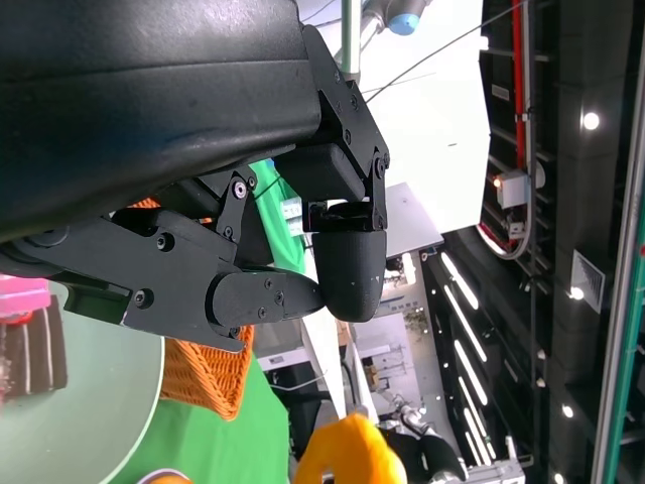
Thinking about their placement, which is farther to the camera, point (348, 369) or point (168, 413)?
point (348, 369)

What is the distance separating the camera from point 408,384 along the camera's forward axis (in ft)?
18.628

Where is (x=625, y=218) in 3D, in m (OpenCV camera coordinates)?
(2.213, -0.184, 2.906)

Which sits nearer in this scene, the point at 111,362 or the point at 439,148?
the point at 111,362

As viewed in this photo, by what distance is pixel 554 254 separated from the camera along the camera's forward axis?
4.554 metres

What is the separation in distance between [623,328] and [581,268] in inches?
28.61

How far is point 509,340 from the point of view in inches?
230.78

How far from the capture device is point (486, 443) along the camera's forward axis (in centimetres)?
563.9

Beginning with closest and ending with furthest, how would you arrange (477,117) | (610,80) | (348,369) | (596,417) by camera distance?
(477,117) → (348,369) → (610,80) → (596,417)

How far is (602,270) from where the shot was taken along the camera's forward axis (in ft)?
11.693

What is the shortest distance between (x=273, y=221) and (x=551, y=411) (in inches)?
218.18

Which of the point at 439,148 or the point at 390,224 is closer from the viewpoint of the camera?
the point at 390,224

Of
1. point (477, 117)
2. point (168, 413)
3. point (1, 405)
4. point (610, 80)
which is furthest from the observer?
point (610, 80)

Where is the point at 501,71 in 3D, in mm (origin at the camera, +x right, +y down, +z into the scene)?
(2094, -2093, 4749)

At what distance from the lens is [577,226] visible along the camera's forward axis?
3.785 m

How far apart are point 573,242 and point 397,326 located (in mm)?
2631

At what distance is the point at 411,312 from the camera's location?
5.784 metres

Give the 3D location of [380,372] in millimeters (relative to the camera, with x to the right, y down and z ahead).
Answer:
(742, 1884, 5721)

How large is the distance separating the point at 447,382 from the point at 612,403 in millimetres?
2531

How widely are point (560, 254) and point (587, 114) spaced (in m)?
1.549

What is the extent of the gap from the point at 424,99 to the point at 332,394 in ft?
4.676

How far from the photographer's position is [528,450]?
5.774 meters

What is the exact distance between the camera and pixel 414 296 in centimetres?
577.1
